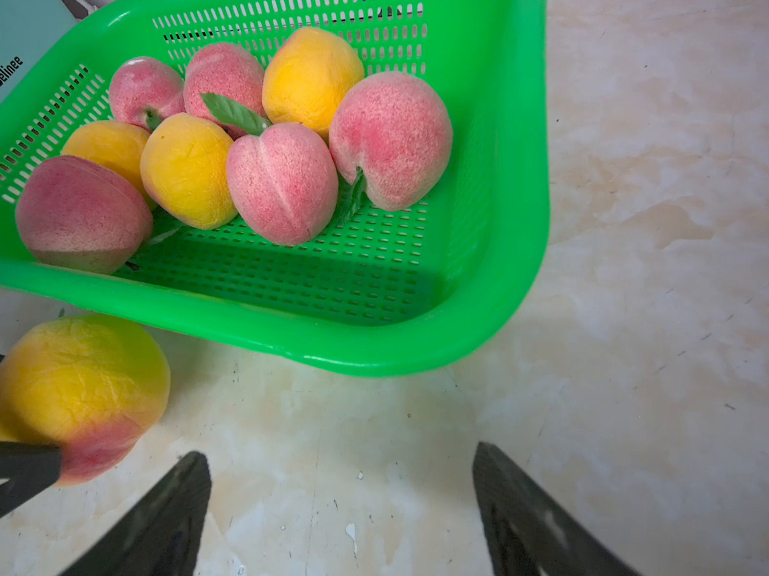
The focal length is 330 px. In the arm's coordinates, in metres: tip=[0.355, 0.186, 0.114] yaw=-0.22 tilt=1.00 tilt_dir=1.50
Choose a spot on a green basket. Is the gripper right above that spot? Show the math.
Green basket: at (381, 300)
Going straight down, the gripper lands at: (384, 477)
Error right in the image: about 0.005 m
Error up in the image: about 0.097 m
Image right, in the arm's axes = (cos(yaw), sin(yaw)) = (cos(-0.22), sin(-0.22)) = (0.976, -0.218)
Image up, in the arm's axes = (-sin(yaw), cos(yaw)) = (0.218, 0.976)
Move = error right * image right + error up * image up = 0.005 * (0.976, -0.218) + 0.097 * (0.218, 0.976) = (0.026, 0.094) m
New position = tip + move = (0.355, 0.186) + (0.026, 0.094) = (0.381, 0.280) m
Distance to move = sqrt(0.026^2 + 0.094^2) = 0.098 m
Lined up (within 0.02 m)? 0.098 >= 0.02, so no
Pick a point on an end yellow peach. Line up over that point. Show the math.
End yellow peach: at (77, 389)
Going straight down, the gripper lands at: (384, 477)
Error right in the image: about -0.130 m
Error up in the image: about 0.031 m
Image right, in the arm's axes = (cos(yaw), sin(yaw)) = (cos(-0.22), sin(-0.22)) = (0.976, -0.218)
Image up, in the arm's axes = (-sin(yaw), cos(yaw)) = (0.218, 0.976)
Move = error right * image right + error up * image up = -0.130 * (0.976, -0.218) + 0.031 * (0.218, 0.976) = (-0.120, 0.059) m
New position = tip + move = (0.355, 0.186) + (-0.120, 0.059) = (0.235, 0.245) m
Distance to move = sqrt((-0.120)^2 + 0.059^2) = 0.134 m
Already lined up (within 0.02 m)? 0.134 >= 0.02, so no
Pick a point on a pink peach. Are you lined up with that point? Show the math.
Pink peach: at (391, 124)
Going straight down, the gripper lands at: (384, 477)
Error right in the image: about 0.024 m
Error up in the image: about 0.169 m
Image right, in the arm's axes = (cos(yaw), sin(yaw)) = (cos(-0.22), sin(-0.22)) = (0.976, -0.218)
Image up, in the arm's axes = (-sin(yaw), cos(yaw)) = (0.218, 0.976)
Move = error right * image right + error up * image up = 0.024 * (0.976, -0.218) + 0.169 * (0.218, 0.976) = (0.060, 0.160) m
New position = tip + move = (0.355, 0.186) + (0.060, 0.160) = (0.415, 0.346) m
Distance to move = sqrt(0.060^2 + 0.160^2) = 0.171 m
Lined up (within 0.02 m)? 0.171 >= 0.02, so no
